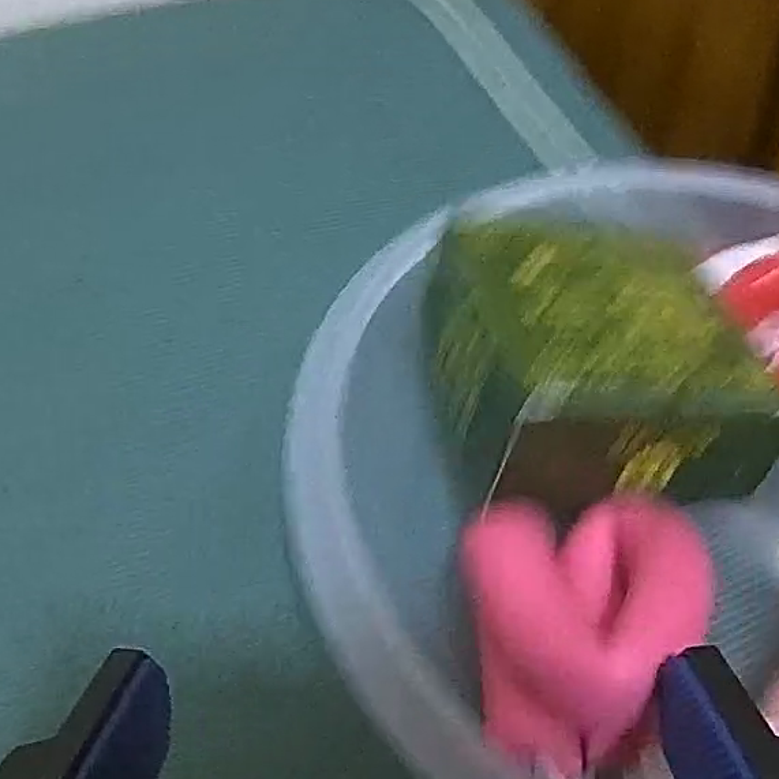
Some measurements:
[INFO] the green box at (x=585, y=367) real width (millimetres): 71
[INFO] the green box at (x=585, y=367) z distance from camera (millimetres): 155
